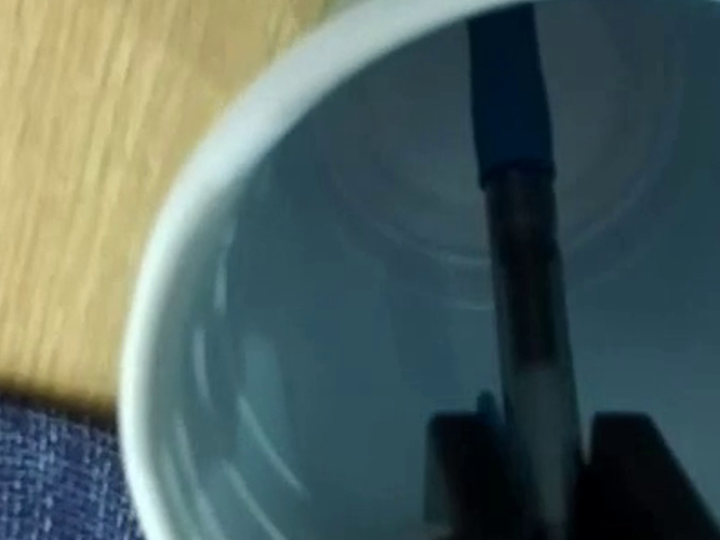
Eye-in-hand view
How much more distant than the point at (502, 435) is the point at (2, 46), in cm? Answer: approx. 7.4 centimeters
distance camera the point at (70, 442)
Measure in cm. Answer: approx. 25.3 centimeters
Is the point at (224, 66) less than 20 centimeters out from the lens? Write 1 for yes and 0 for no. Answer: 0
